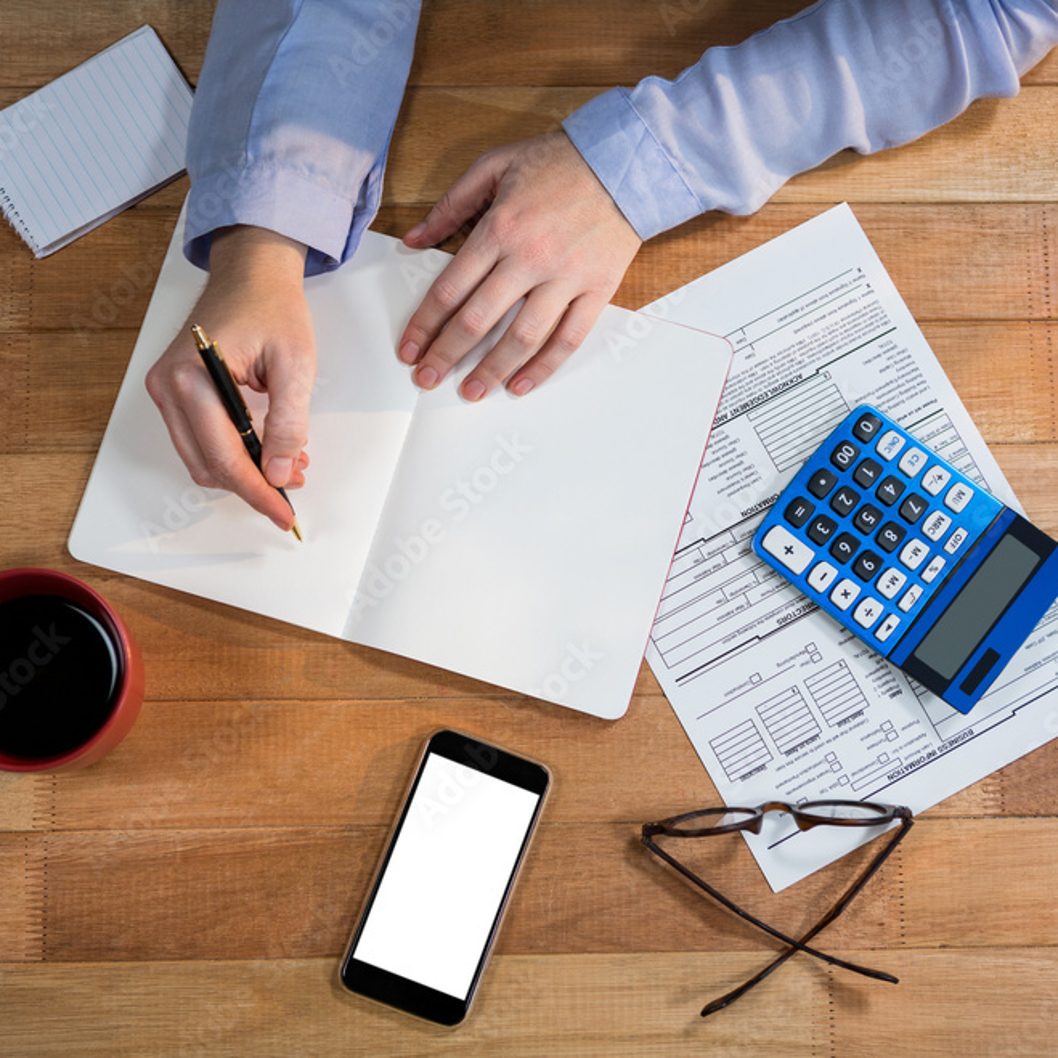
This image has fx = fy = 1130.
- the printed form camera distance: 0.584 meters
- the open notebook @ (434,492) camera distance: 0.579 meters
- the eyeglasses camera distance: 0.559 meters
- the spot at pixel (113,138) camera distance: 0.598 meters
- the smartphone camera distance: 0.562 meters
